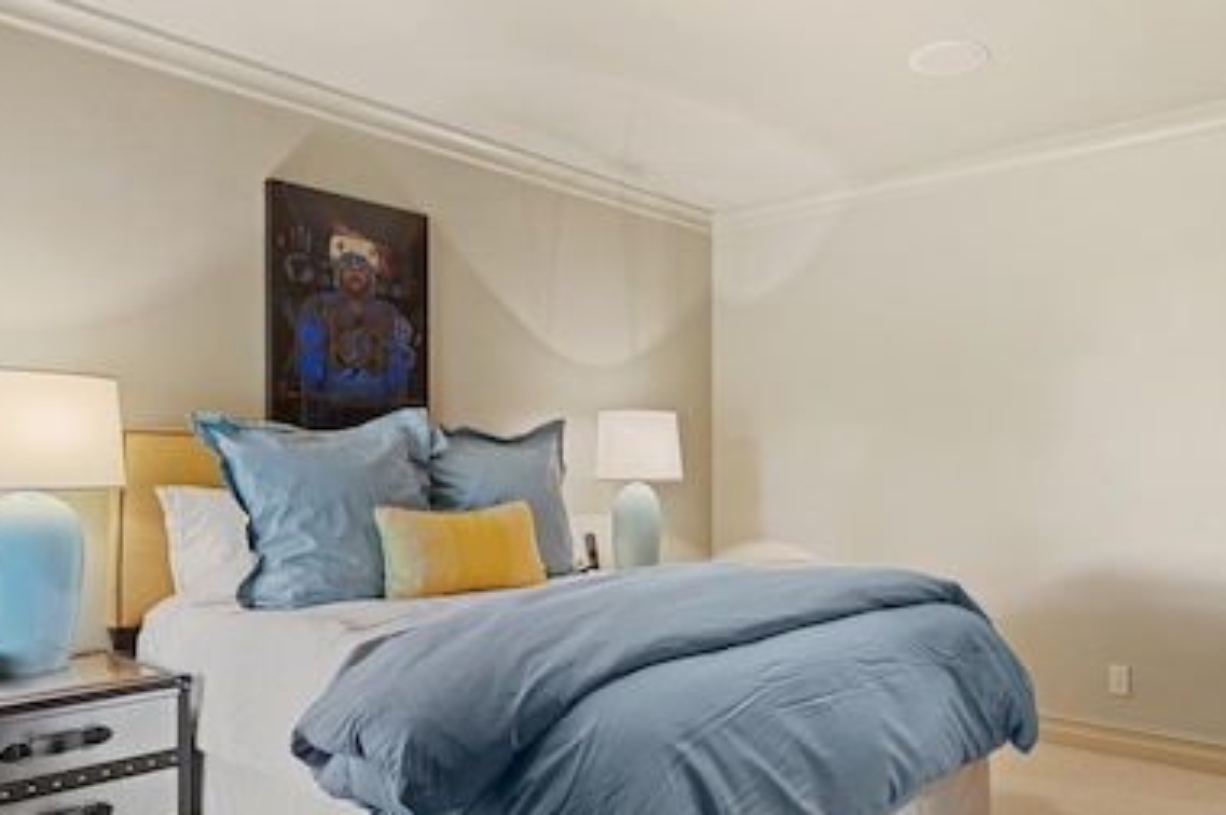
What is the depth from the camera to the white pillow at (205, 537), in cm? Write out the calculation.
Opposite edges: (205, 487), (205, 604)
Physical size parallel to the image plane ≈ 34.5 cm
Size in pixels = 604 - 487 = 117 px
Focal length ≈ 970 px
Distance = focal length · physical size / size in pixels = 970 · 34.5 / 117 = 286.0 cm
